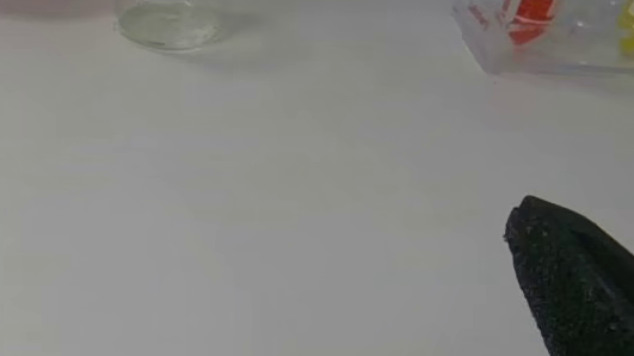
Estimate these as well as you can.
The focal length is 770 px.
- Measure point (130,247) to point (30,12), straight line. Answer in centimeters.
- about 23.5 centimeters
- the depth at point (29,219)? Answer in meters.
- about 0.344 meters
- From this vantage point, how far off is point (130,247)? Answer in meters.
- about 0.343 meters
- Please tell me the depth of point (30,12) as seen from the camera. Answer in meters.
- about 0.497 meters
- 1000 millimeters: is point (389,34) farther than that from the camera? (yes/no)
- no
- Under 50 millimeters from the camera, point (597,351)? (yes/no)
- no
